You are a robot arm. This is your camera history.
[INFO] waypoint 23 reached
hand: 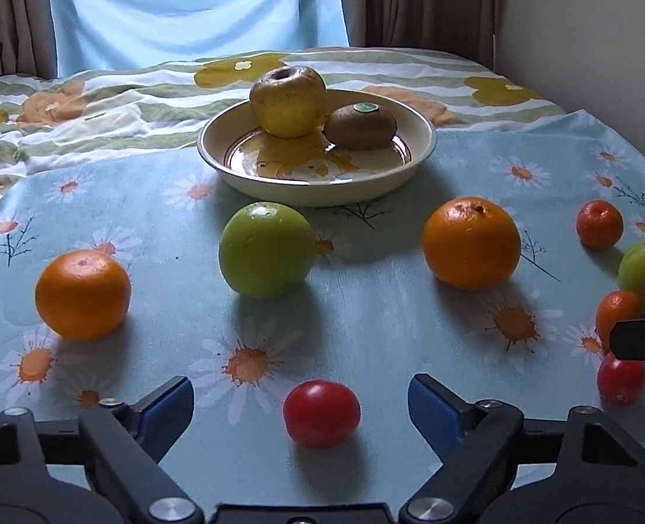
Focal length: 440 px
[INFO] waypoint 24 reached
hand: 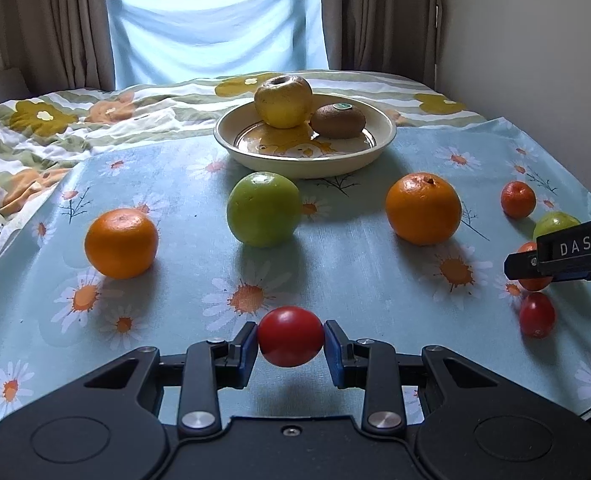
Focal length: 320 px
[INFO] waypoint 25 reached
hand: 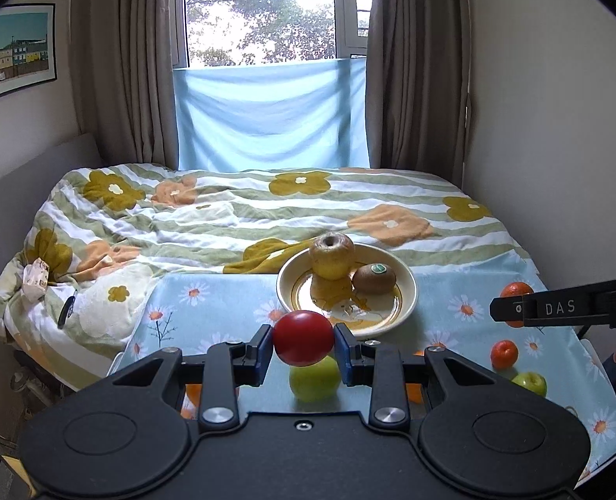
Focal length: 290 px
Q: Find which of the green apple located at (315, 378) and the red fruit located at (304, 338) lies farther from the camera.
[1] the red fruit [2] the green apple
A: 2
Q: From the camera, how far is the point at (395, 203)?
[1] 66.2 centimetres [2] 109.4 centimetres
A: 2
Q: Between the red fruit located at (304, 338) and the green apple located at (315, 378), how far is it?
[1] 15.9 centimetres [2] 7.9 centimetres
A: 1
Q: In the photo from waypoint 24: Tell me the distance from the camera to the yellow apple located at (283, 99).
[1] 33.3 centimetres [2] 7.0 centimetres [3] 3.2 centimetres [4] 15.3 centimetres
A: 1
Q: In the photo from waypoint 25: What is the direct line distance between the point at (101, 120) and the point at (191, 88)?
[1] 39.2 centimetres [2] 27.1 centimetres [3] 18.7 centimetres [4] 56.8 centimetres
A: 4
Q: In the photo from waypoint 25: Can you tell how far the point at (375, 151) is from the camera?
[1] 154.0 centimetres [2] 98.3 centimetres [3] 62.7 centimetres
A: 1
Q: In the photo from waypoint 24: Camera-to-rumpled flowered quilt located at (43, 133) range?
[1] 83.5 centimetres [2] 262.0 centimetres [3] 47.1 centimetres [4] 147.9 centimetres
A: 1
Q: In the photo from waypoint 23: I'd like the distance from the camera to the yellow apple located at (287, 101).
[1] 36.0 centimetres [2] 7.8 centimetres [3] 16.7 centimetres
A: 1
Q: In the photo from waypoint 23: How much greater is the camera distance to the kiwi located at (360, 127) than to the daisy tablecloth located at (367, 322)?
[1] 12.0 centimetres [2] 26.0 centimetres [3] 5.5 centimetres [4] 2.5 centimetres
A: 1
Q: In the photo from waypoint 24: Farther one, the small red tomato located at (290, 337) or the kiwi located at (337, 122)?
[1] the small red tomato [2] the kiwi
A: 2
